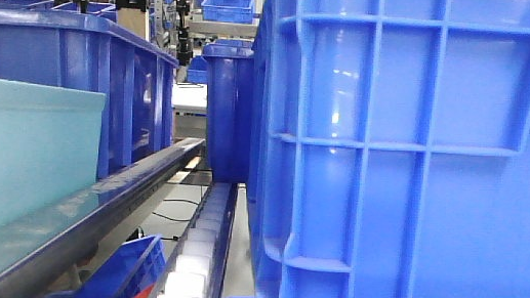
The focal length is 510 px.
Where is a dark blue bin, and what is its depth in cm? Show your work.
Pixel: (230, 62)
Endpoints: (228, 46), (228, 181)
Size in pixels = 181 - 46 = 135 px
Physical size: about 16.8 cm
Depth = focal length * physical size / size in pixels = 510 * 16.8 / 135 = 63.5 cm
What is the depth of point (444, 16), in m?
0.214
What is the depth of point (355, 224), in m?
0.236
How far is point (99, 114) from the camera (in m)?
0.502
